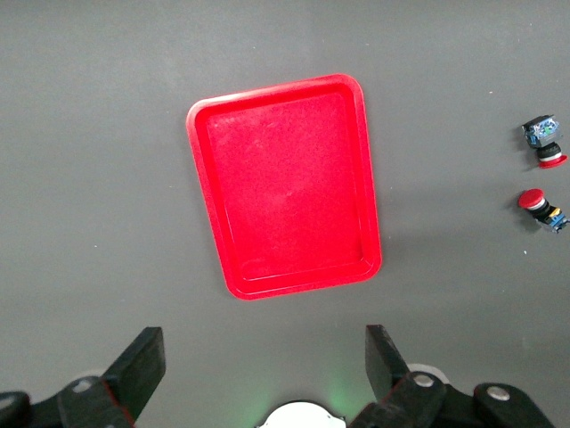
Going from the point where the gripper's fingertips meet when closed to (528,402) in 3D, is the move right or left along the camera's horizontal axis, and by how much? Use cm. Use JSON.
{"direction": "right", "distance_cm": 7.7}

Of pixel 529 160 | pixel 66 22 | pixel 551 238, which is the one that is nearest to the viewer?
pixel 66 22

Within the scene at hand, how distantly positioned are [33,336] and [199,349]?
30.5 cm

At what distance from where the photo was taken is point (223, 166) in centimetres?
55.5

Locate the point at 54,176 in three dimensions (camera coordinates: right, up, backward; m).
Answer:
(-0.376, 0.067, -0.553)

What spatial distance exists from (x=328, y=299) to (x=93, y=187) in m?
0.441

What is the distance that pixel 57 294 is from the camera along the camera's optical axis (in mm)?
610

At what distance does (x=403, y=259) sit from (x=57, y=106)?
0.612 meters

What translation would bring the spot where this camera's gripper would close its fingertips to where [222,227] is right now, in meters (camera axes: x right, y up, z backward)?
(-0.097, 0.046, -0.400)

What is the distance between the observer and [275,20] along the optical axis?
19.58 inches

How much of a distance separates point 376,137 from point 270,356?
0.441m

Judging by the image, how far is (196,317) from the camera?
2.067 feet

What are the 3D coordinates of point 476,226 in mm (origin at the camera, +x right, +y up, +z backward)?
(326, -16, -594)

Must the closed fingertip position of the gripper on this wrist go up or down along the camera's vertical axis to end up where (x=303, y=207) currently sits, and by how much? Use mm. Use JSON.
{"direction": "up", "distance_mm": 80}

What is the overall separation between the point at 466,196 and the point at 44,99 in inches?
27.14

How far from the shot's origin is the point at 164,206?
57.1 centimetres

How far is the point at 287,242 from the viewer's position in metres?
0.595

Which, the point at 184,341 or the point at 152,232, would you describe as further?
the point at 184,341

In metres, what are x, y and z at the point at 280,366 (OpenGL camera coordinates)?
(-0.015, -0.286, -0.664)

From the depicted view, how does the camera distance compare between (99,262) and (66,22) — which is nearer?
(66,22)

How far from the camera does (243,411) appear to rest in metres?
0.693

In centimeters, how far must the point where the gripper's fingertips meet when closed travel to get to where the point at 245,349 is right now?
52.5

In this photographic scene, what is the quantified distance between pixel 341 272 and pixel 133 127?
413 millimetres

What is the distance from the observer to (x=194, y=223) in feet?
1.905

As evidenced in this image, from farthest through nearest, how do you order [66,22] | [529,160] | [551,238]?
[551,238] → [529,160] → [66,22]

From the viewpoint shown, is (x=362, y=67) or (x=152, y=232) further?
(x=152, y=232)

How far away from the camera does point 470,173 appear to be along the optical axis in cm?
56.8
